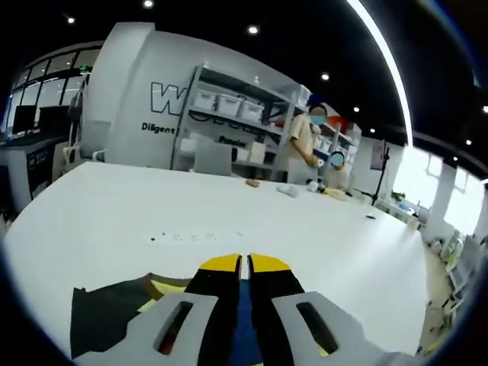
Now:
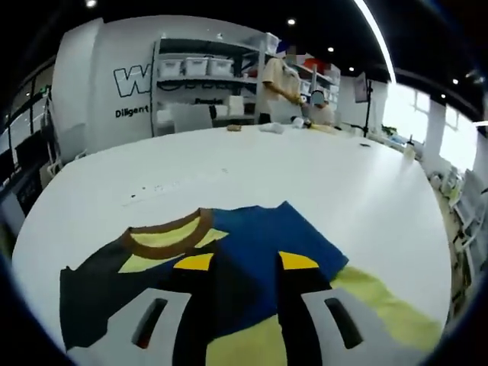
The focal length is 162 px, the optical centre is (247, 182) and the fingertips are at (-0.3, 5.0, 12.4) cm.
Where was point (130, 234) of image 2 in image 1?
[150, 280]
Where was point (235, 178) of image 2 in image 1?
[248, 242]
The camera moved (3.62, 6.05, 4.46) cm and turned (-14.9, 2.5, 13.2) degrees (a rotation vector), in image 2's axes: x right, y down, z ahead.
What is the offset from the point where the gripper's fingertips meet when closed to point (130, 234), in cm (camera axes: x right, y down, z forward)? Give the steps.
In image 1: (150, 280)
Lens distortion: too large to triangulate
Depth by eye: about 17.6 cm
Right of the camera: about -16.6 cm
Down from the camera: about 7.3 cm
Offset = (right, down, depth) - fingertips = (-16.6, 7.3, 17.6) - (-0.3, 5.0, 12.4) = (-16.3, 2.3, 5.2) cm
If I closed now, would that point be between the fingertips? no
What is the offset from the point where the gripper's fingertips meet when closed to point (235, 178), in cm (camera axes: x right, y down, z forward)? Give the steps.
In image 1: (248, 242)
Lens distortion: too large to triangulate
Depth by eye: about 36.1 cm
Right of the camera: about -2.8 cm
Down from the camera: about -1.1 cm
Offset = (right, down, depth) - fingertips = (-2.8, -1.1, 36.1) - (-0.3, 5.0, 12.4) = (-2.5, -6.1, 23.7) cm
If I closed now, would that point be between the fingertips? no
